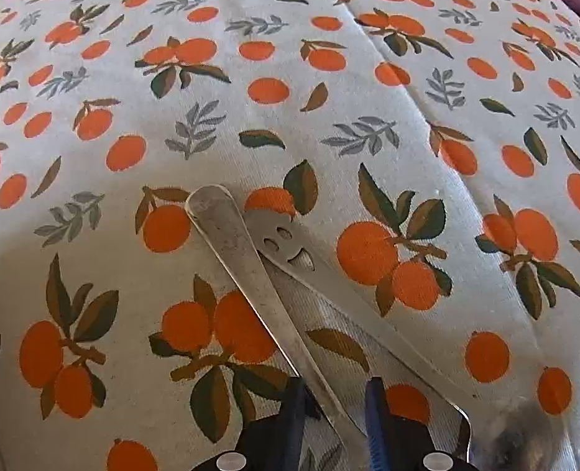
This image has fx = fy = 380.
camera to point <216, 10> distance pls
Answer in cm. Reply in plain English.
Point <216, 10> sits 22.8 cm from the camera.
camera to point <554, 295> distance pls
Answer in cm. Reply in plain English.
Point <554, 295> sits 14.3 cm from the camera.
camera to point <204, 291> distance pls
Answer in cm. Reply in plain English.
Point <204, 291> sits 14.1 cm from the camera.
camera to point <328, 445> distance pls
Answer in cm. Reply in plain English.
Point <328, 445> sits 11.7 cm from the camera.
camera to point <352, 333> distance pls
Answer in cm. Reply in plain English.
Point <352, 333> sits 13.5 cm from the camera.
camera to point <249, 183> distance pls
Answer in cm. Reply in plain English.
Point <249, 183> sits 16.3 cm from the camera.
